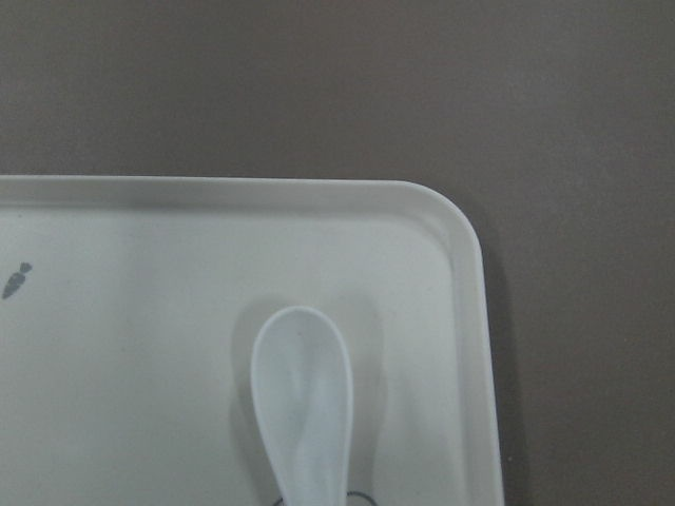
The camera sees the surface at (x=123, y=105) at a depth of 24 cm.
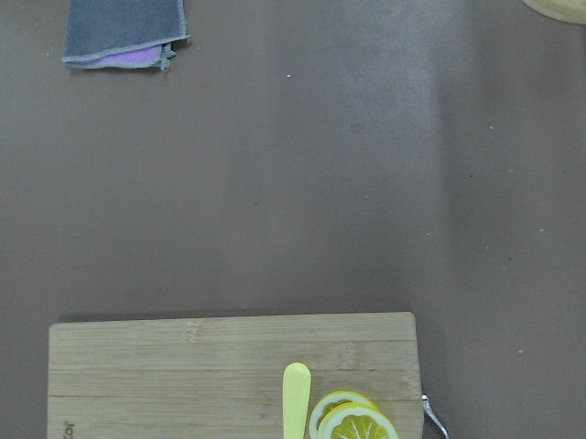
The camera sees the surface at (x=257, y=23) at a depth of 41 cm.
